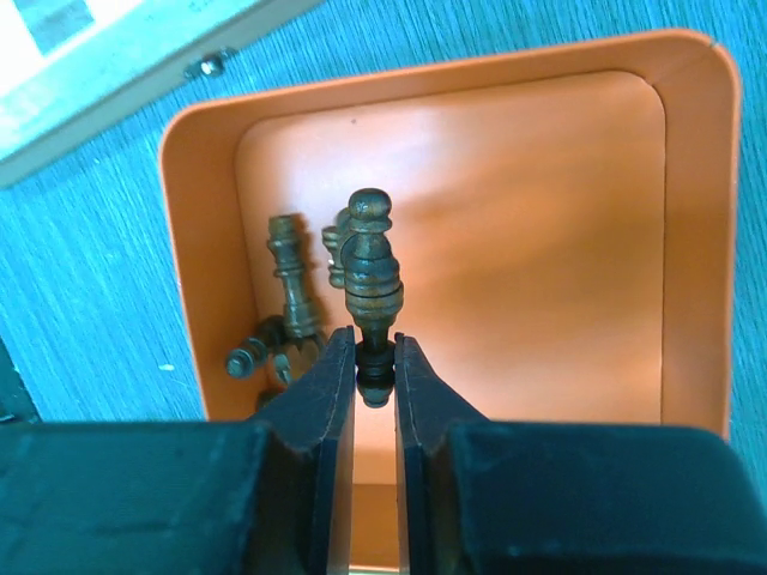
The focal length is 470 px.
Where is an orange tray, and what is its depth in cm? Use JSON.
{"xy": [557, 179], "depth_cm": 19.3}
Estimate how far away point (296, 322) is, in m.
0.210
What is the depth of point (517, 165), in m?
0.194
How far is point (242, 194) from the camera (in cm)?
21.7
